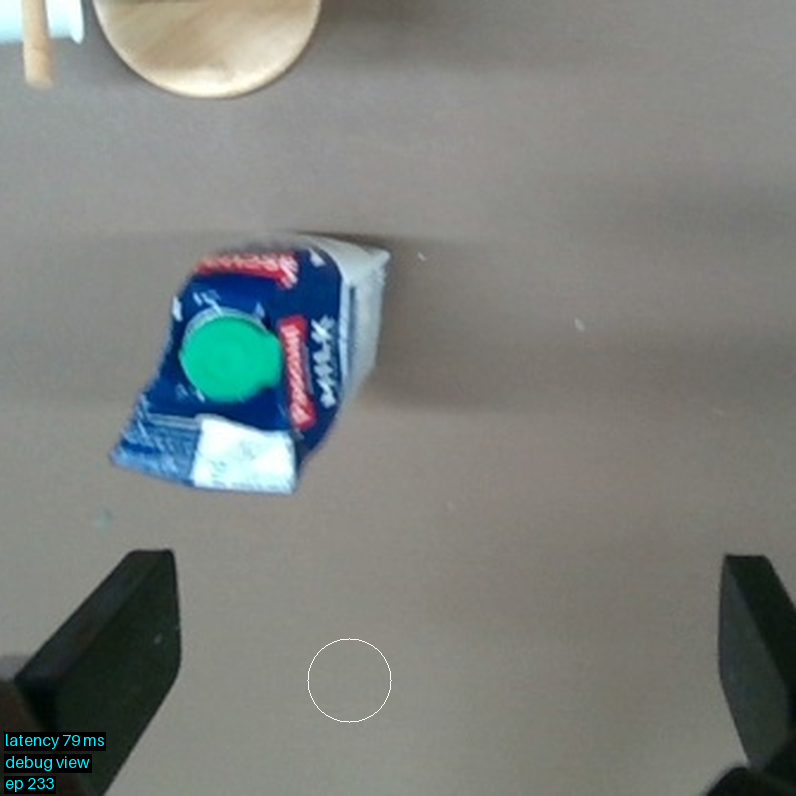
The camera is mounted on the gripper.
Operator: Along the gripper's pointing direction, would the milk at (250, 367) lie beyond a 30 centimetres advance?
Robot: No
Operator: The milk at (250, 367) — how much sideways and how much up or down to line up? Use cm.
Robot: 8.5 centimetres to the left and 0.8 centimetres up
